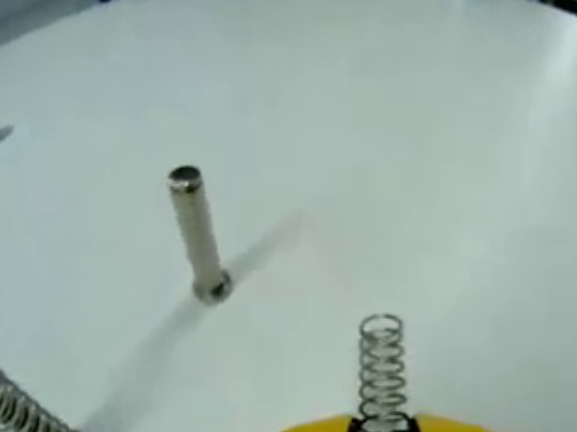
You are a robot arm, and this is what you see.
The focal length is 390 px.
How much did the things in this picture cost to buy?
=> The photo gives no prices, so I can't tell what they cost.
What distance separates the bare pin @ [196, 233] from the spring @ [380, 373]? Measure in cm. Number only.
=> 8.1
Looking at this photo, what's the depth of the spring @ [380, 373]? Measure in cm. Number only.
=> 13.0
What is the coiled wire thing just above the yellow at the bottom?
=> A metal spring.
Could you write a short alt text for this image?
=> A close view of a pale, smooth surface with a few small metal parts and a bit of yellow at the bottom edge.
